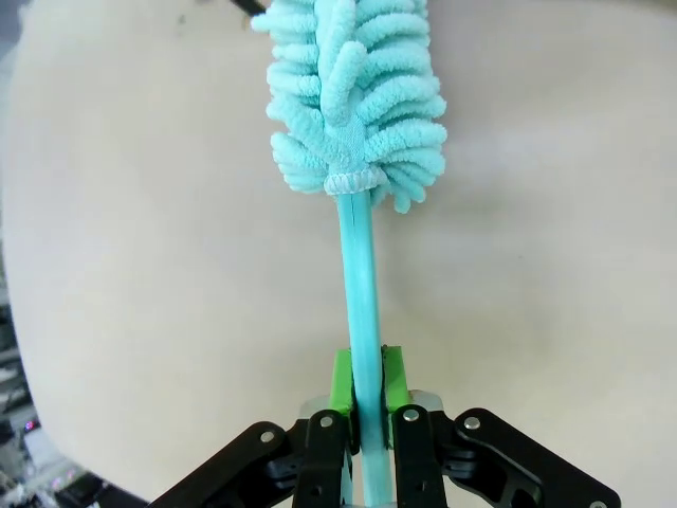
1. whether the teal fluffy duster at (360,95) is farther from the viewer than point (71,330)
Nope.
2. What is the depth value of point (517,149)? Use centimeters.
Estimated at 17.9 cm.
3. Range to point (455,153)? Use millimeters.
189 mm, roughly.
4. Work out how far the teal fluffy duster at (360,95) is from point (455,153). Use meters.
That's roughly 0.098 m.
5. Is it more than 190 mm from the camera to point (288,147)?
Nope.
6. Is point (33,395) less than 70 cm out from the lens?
Yep.
